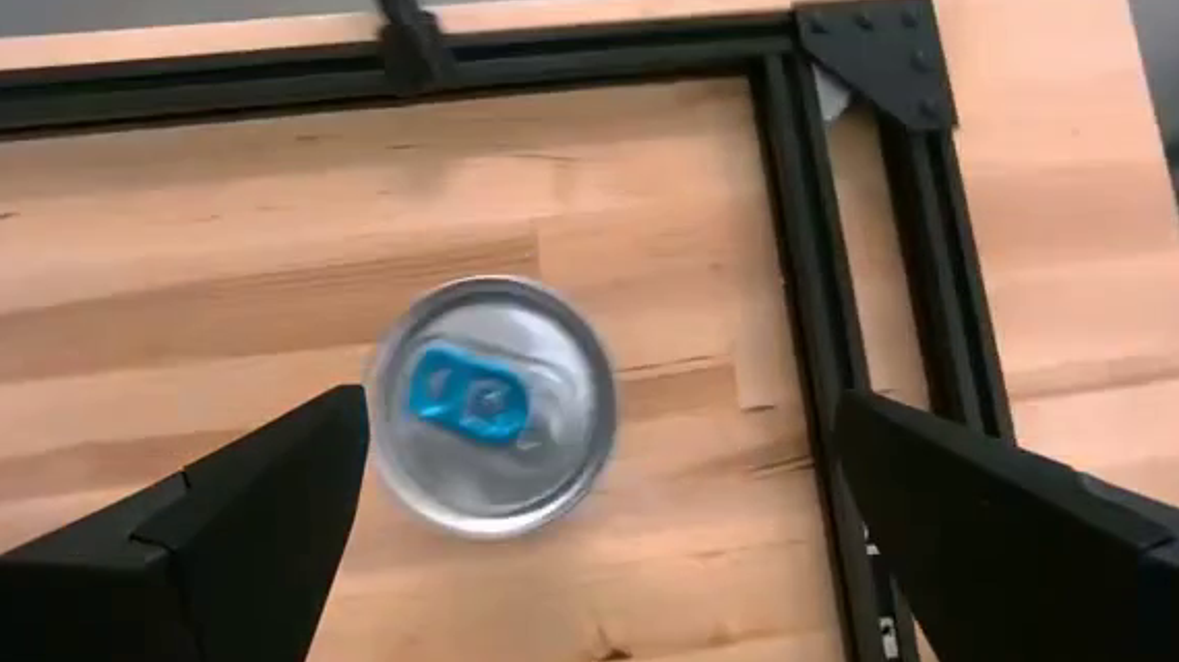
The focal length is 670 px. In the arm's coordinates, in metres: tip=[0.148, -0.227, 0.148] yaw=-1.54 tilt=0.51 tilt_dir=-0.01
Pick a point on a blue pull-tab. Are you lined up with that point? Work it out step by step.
Blue pull-tab: pixel (466, 392)
Going straight down, the gripper lands at: (603, 409)
Gap right in the picture ≈ -0.027 m
Gap up in the picture ≈ 0.004 m
Picture right, in the arm's axes = (cos(yaw), sin(yaw)) = (cos(-1.54), sin(-1.54)) = (0.031, -1.000)
Picture up, in the arm's axes = (-sin(yaw), cos(yaw)) = (1.000, 0.031)
Move = gap right * picture right + gap up * picture up = -0.027 * (0.031, -1.000) + 0.004 * (1.000, 0.031) = (0.003, 0.027) m
New position = tip + move = (0.148, -0.227) + (0.003, 0.027) = (0.151, -0.200) m
Length of the move = sqrt(0.003^2 + 0.027^2) = 0.027 m
Lined up (within 0.02 m)? 0.027 >= 0.02, so no
